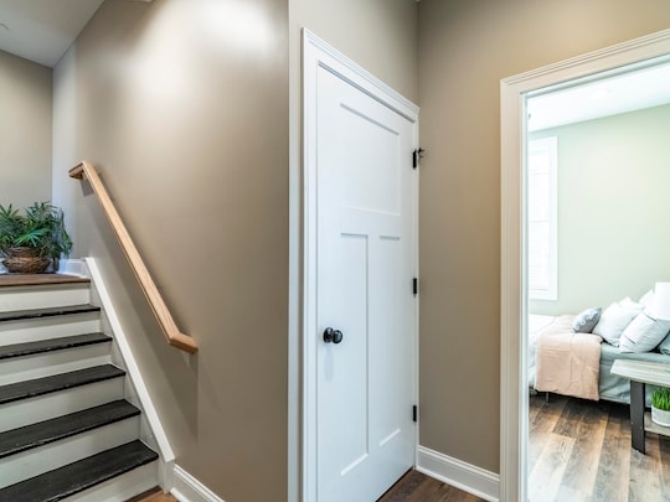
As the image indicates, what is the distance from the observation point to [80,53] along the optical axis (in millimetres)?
3017

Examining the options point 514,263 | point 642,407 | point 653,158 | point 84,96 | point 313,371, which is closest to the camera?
point 313,371

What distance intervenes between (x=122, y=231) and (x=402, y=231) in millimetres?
1621

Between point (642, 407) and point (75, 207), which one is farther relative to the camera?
point (75, 207)

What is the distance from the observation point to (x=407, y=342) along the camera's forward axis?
2.00m

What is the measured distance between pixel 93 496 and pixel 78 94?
9.60ft

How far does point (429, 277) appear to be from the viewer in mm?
2017

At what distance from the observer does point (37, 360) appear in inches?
83.1

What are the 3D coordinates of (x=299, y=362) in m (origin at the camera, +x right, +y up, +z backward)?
(-0.13, -0.43, -1.37)

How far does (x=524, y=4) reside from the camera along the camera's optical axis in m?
1.68

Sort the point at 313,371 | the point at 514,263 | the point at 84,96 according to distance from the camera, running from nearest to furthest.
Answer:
1. the point at 313,371
2. the point at 514,263
3. the point at 84,96

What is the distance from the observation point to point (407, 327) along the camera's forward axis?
200cm

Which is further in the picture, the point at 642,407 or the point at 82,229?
the point at 82,229

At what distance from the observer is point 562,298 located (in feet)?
14.0

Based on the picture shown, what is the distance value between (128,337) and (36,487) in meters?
0.82

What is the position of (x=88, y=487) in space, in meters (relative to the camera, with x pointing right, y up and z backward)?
(-1.12, -1.09, -1.69)

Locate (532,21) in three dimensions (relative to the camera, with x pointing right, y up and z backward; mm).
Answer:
(940, 1087, -1658)

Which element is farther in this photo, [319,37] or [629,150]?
[629,150]

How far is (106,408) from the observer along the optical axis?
2095 mm

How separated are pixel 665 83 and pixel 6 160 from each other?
6.08 m

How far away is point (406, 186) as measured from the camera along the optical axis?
199 cm

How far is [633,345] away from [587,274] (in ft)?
5.18

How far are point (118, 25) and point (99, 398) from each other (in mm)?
2368
